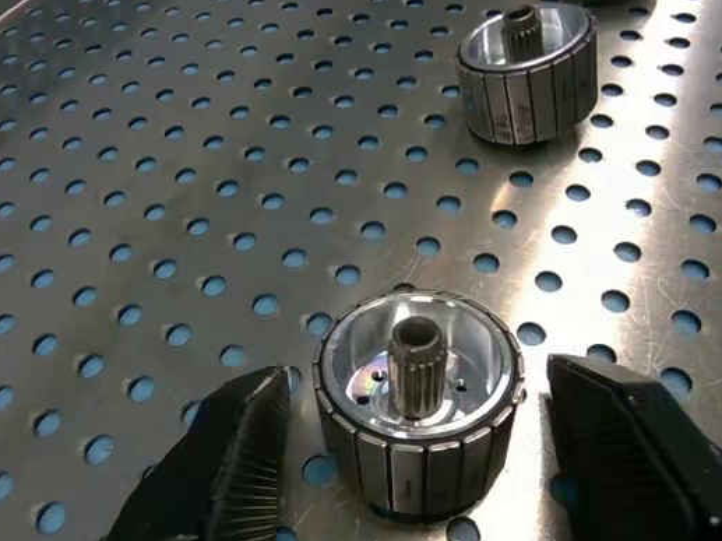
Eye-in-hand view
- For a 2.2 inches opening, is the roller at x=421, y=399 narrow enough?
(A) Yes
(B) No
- (A)
